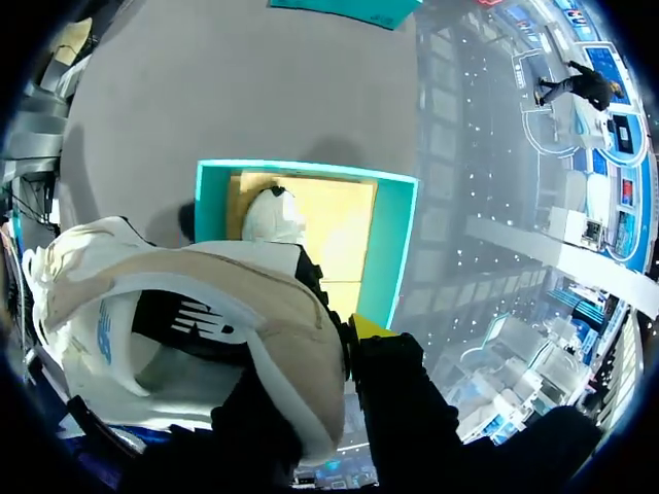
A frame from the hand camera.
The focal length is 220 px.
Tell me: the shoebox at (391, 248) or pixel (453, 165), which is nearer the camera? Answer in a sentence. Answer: It looks like the shoebox at (391, 248) is nearer.
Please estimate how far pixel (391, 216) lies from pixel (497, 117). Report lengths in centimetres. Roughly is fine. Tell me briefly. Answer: Roughly 54 cm in a straight line.
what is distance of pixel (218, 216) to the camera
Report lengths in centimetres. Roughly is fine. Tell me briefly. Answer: 32 cm from the camera.
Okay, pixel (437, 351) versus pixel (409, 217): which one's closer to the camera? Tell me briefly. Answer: Going with pixel (409, 217).
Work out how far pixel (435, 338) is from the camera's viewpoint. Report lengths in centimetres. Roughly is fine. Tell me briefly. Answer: Close to 59 cm.
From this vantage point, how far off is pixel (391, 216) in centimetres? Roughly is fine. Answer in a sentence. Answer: I'd say 36 cm.
